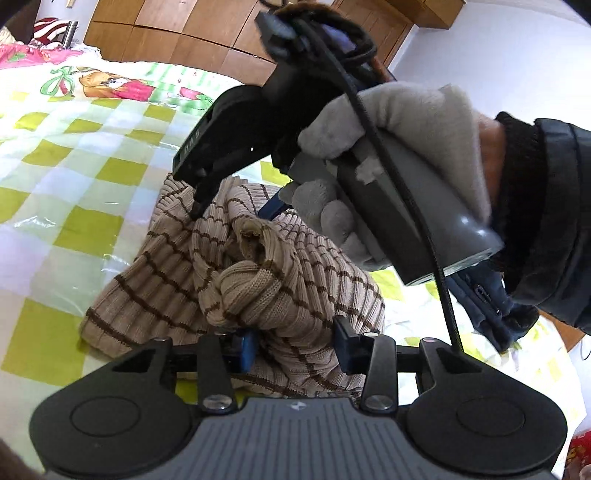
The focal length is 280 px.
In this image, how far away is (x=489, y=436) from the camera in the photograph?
0.039m

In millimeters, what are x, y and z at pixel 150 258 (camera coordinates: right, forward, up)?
(-103, 175, -2)

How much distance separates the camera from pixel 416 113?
9.6cm

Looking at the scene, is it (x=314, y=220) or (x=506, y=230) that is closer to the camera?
(x=506, y=230)

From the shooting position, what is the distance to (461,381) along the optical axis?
61mm

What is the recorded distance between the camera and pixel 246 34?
5.102ft

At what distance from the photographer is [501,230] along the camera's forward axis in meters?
0.090

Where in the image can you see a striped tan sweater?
(258,280)

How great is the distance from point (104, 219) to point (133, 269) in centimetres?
8.4

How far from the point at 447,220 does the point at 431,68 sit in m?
2.885

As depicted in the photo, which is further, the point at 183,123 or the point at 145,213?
the point at 183,123

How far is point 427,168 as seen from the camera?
0.100 meters

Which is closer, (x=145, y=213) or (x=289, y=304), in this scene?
(x=289, y=304)

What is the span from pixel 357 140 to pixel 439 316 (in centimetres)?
30.2

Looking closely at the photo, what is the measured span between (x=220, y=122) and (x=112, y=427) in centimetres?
15.3

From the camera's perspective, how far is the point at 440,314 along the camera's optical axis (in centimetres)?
33.8

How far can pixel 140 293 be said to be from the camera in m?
0.158

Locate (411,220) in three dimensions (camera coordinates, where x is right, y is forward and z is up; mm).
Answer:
(43, 99, 13)
